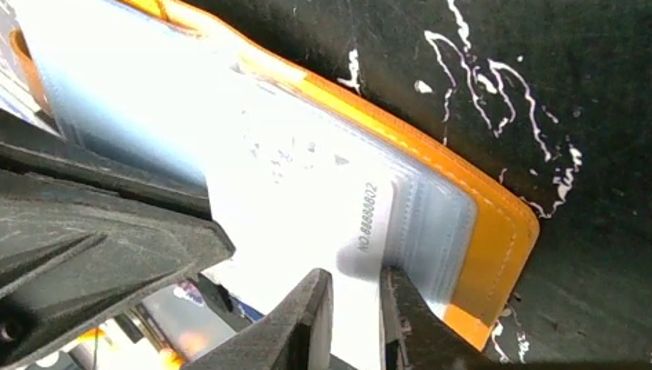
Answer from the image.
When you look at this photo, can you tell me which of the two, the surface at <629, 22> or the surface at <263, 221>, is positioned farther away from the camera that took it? The surface at <263, 221>.
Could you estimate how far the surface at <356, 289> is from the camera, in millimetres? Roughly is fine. About 160 millimeters.
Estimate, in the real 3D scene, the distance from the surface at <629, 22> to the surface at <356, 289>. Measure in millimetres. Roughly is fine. About 104 millimeters.
